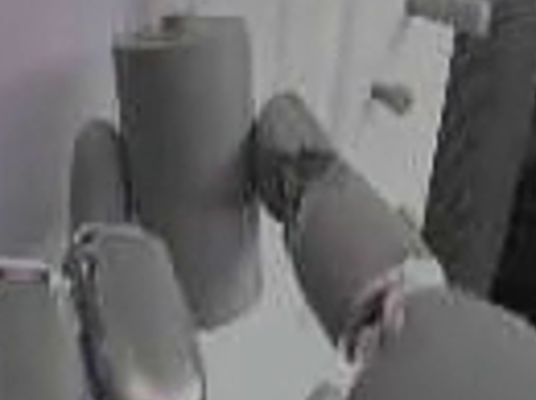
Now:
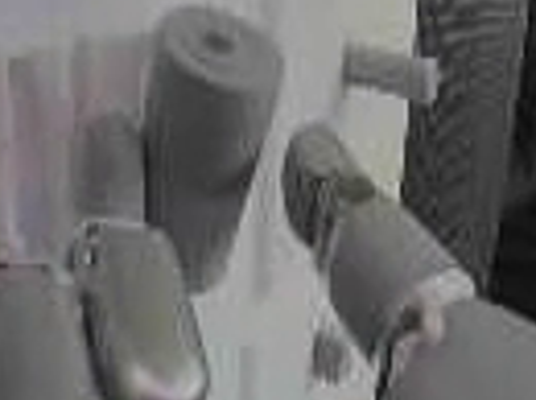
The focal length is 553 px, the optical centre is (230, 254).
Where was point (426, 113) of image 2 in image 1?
[476, 45]
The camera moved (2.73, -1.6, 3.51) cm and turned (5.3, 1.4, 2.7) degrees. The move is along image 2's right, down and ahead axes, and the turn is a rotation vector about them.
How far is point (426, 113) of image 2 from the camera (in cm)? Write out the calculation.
Same point in image 1: (476, 45)
Lens distortion: too large to triangulate
Estimated depth: about 36.3 cm
